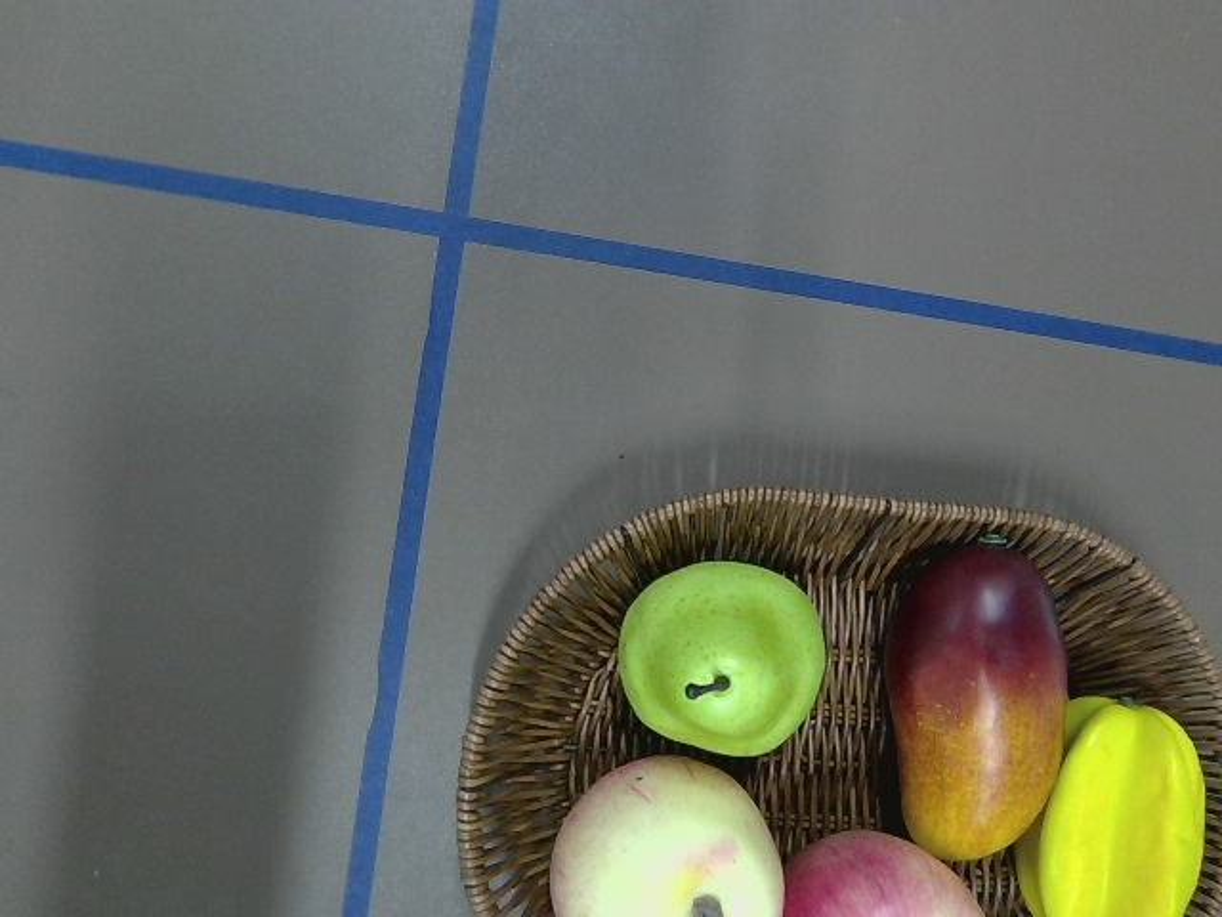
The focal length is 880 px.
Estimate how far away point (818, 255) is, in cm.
37.8
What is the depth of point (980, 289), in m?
0.387
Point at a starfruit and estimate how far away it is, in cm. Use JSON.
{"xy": [1121, 809], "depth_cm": 32.8}
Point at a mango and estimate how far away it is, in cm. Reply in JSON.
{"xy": [974, 698], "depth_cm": 32.3}
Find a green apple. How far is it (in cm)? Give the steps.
Pixel: (724, 656)
Opposite edges: (623, 624), (820, 686)
Span in pixels = sqrt((820 - 623)**2 + (686 - 624)**2) = 207 px
Actual span ~ 7.3 cm
Distance = focal length * actual span / span in pixels = 880 * 7.3 / 207 = 31.0 cm
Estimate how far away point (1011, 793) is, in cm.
32.1
